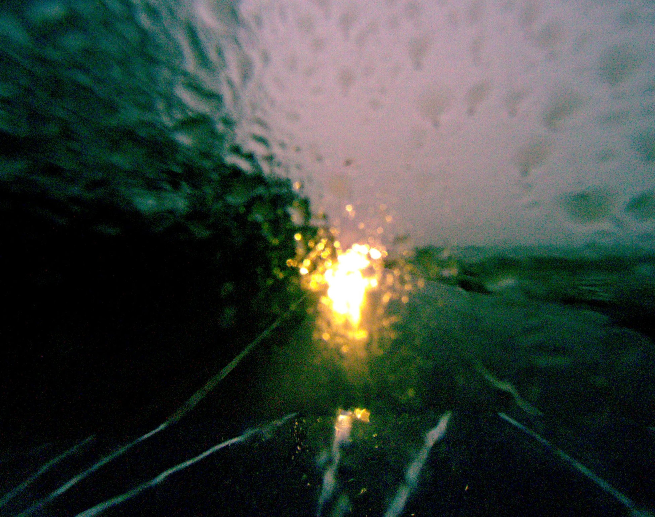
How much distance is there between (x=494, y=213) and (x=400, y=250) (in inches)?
30.7

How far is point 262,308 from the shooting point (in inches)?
451

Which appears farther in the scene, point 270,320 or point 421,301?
point 421,301

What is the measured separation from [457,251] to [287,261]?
115ft

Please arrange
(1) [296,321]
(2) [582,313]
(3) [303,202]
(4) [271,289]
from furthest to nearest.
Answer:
1. (3) [303,202]
2. (4) [271,289]
3. (2) [582,313]
4. (1) [296,321]

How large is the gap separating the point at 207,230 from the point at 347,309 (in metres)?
10.3

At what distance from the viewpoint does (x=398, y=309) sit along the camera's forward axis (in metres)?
9.07

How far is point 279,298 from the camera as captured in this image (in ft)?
46.8

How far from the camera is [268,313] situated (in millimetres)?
9893

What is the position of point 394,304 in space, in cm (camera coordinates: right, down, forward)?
(231, 158, 1035)

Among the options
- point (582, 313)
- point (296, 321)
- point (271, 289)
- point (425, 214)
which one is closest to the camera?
point (425, 214)

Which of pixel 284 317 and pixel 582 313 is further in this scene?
pixel 582 313

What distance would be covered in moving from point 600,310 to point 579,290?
12.3m

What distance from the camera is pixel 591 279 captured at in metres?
29.7

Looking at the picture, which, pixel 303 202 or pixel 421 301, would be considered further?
pixel 303 202

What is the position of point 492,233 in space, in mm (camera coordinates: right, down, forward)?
(1116, -169, 1983)

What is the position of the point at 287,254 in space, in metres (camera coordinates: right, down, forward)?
(-5.72, -0.49, 44.91)

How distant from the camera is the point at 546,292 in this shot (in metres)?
20.3

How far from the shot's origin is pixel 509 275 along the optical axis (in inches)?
1455

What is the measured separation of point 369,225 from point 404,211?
41cm

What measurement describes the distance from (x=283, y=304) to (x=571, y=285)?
2613cm

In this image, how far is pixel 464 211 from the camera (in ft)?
7.98

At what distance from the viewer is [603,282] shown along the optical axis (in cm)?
2624
